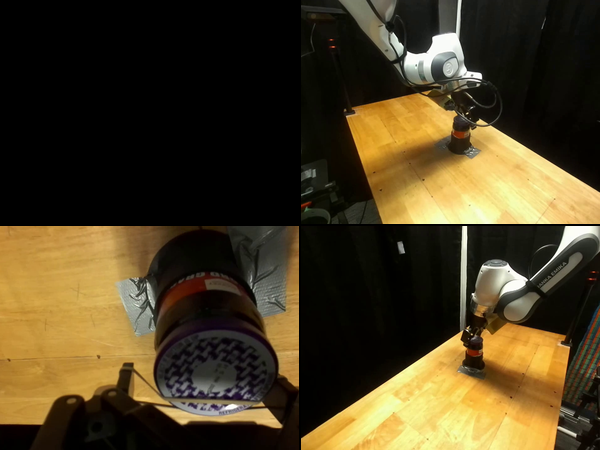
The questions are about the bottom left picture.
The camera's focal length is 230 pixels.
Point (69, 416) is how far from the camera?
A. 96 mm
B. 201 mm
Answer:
A
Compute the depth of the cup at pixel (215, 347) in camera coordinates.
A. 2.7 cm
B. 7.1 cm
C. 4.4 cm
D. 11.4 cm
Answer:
D
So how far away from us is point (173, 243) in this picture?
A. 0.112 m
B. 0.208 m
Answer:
B
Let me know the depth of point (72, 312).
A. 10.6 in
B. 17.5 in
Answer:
A
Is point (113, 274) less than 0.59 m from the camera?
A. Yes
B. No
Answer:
A
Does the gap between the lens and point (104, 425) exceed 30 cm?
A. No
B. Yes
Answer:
A
